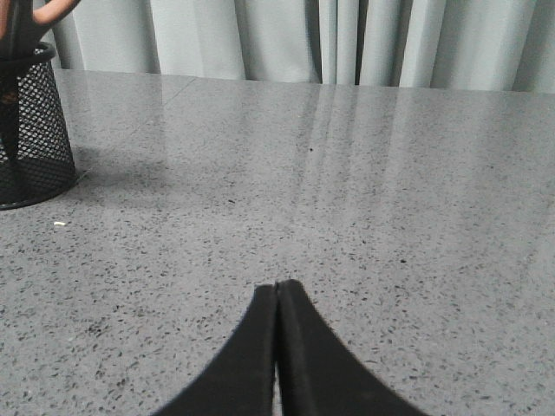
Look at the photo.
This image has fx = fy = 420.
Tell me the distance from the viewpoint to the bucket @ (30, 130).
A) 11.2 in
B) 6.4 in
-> A
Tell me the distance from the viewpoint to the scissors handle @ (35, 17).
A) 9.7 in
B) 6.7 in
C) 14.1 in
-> A
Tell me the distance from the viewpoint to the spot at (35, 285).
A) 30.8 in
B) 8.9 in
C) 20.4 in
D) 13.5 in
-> B
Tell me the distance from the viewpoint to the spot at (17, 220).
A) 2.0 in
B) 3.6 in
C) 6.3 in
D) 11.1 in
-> D
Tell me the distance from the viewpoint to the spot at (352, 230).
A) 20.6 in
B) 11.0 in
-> B
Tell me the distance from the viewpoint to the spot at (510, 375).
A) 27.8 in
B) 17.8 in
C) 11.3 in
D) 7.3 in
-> D
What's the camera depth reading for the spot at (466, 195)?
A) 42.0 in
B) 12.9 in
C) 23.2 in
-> B
